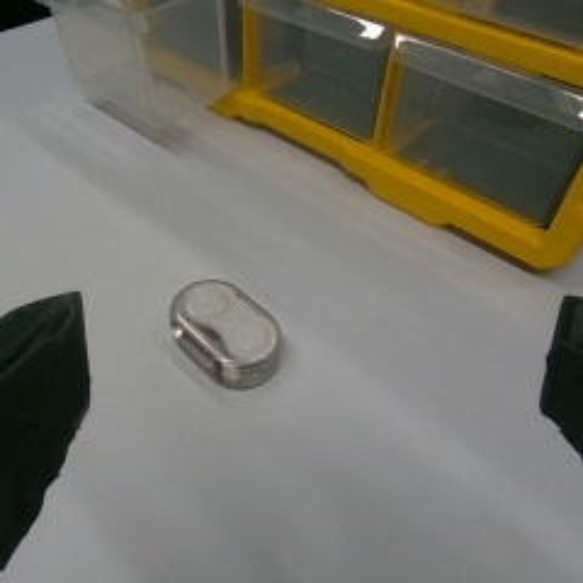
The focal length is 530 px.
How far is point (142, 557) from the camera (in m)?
0.206
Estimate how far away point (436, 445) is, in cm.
23.7
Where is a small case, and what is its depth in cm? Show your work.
Position in the image: (224, 334)
Opposite edges: (178, 296), (272, 373)
Span in pixels = sqrt((272 - 178)^2 + (373 - 296)^2) = 122 px
Real span ≈ 6.4 cm
Distance from the camera = focal length * real span / span in pixels = 530 * 6.4 / 122 = 27.8 cm
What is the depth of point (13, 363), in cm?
6.9
